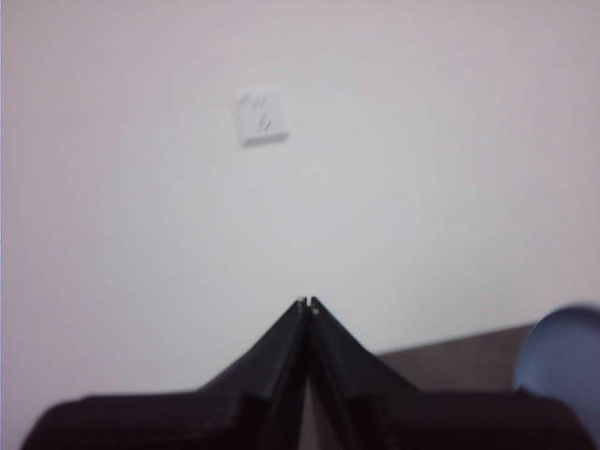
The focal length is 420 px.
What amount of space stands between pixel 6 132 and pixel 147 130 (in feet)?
0.822

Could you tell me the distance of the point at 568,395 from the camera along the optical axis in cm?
52.5

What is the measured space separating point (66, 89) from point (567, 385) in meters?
0.926

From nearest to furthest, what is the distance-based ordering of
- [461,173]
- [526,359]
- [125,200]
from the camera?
[526,359] → [125,200] → [461,173]

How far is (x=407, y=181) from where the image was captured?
866mm

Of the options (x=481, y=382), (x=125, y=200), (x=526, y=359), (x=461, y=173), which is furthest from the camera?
(x=461, y=173)

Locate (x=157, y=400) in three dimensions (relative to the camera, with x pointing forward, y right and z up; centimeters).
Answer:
(5.7, -2.0, -2.3)

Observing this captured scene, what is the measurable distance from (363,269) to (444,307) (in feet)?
0.641

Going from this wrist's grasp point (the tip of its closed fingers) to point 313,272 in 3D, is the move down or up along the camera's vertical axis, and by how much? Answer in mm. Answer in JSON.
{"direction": "down", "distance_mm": 68}

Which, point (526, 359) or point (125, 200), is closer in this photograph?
point (526, 359)

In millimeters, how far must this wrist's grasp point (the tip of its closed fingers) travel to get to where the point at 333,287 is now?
745

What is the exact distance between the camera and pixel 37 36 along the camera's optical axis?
0.771 metres

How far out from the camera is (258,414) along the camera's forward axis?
65 millimetres

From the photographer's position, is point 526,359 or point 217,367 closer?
point 526,359

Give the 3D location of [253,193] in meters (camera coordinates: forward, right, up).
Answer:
(0.840, -0.105, 0.064)

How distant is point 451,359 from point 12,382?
32.93 inches

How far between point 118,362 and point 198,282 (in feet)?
0.712

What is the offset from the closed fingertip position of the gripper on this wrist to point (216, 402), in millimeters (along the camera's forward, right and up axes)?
(-76, -12, 4)

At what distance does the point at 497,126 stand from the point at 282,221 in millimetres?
482

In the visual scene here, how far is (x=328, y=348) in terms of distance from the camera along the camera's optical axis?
0.100m

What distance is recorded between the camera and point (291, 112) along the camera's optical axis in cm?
84.2

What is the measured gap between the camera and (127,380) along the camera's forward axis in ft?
2.753

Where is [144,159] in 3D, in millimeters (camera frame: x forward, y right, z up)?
(814, -309, 126)

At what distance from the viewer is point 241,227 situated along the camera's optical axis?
84.1cm

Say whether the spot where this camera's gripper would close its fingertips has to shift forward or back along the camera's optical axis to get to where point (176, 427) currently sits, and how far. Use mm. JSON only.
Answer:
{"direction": "back", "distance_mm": 80}

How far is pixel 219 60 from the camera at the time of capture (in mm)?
822

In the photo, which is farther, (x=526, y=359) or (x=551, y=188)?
(x=551, y=188)
